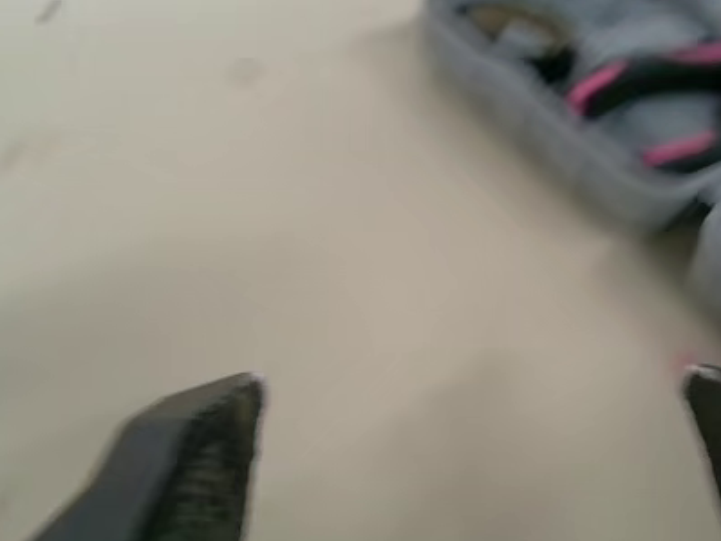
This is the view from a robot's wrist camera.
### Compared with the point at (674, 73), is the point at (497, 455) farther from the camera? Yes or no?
No

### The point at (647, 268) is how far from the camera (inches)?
7 inches

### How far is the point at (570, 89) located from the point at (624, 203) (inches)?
2 inches

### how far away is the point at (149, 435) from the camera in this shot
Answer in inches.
3 inches

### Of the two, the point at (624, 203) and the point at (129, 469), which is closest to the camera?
The point at (129, 469)

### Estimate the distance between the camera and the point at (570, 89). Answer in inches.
8 inches

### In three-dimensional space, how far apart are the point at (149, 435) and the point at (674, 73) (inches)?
8 inches

